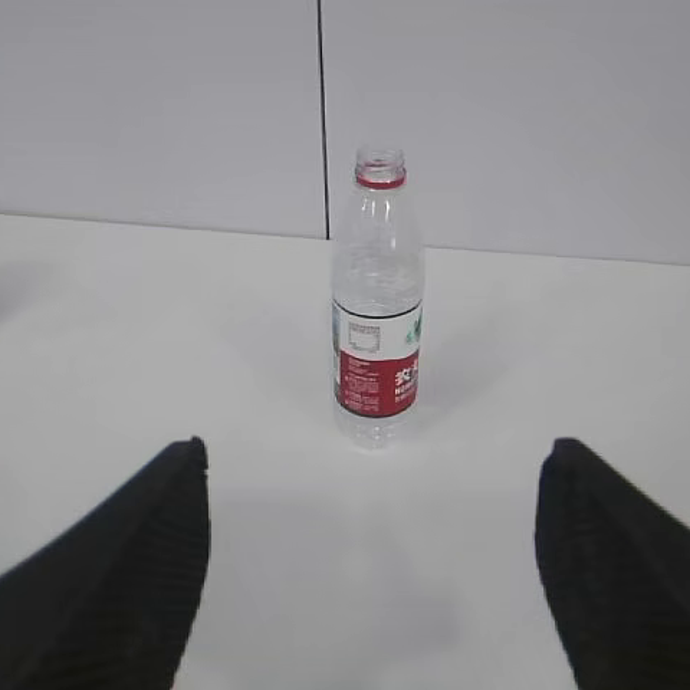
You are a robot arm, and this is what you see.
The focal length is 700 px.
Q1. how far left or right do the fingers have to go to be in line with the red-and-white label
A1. right 0.4 inches

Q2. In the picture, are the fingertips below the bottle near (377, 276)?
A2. yes

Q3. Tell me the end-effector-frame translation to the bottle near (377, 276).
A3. right 0.4 inches; down 3.4 inches; forward 12.5 inches

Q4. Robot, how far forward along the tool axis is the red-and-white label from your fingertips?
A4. roughly 12.6 inches

